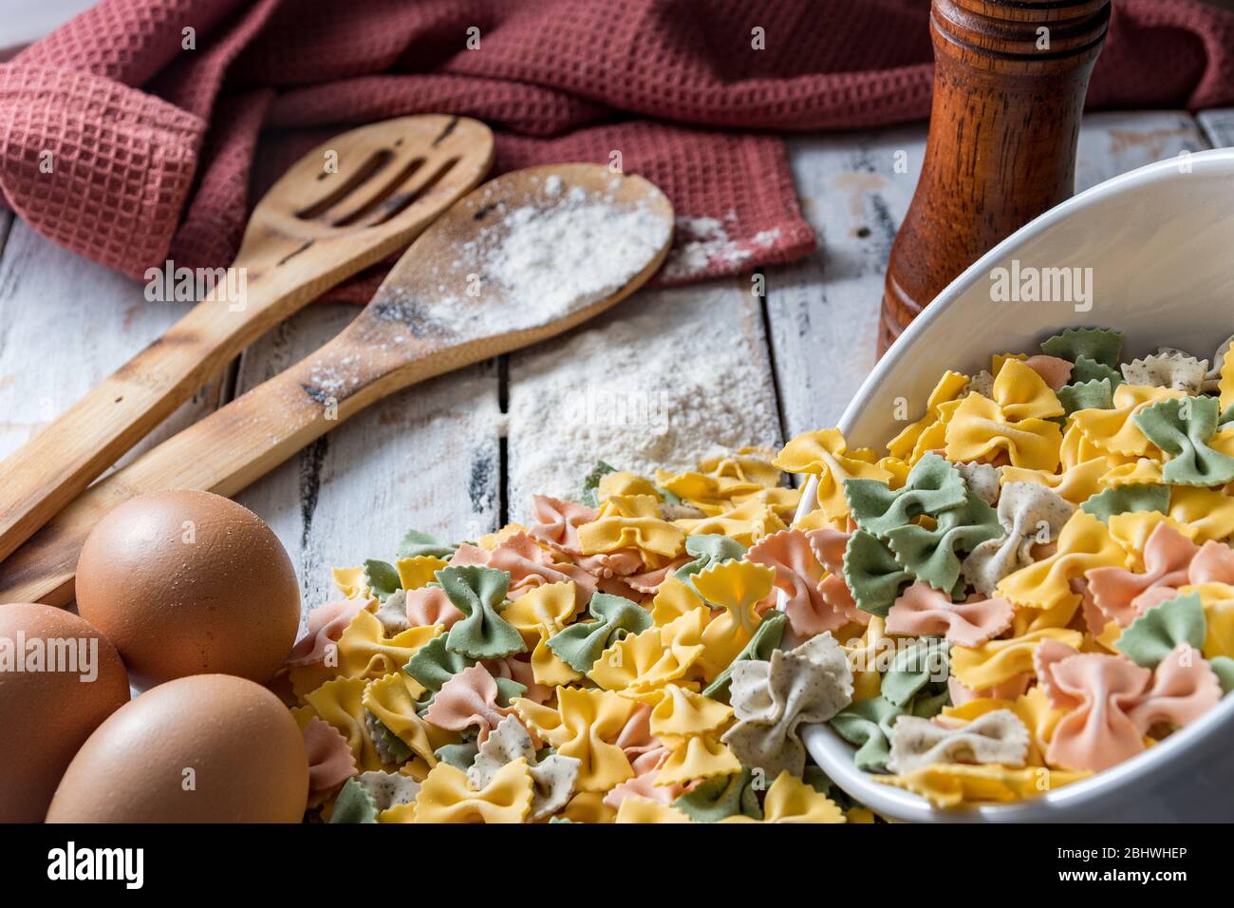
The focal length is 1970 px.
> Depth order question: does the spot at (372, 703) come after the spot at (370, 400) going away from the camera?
Nope.
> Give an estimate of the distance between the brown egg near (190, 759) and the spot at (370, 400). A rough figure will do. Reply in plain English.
Best guess: 17 centimeters.
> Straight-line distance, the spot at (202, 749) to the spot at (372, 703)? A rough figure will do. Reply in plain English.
It comes to 6 centimeters.
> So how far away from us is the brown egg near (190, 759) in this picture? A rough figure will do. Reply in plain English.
The camera is 41 centimeters from the brown egg near (190, 759).
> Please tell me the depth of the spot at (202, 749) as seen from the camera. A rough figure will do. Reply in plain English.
About 42 centimeters.
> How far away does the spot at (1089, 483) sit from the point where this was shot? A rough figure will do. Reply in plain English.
Its depth is about 45 centimeters.
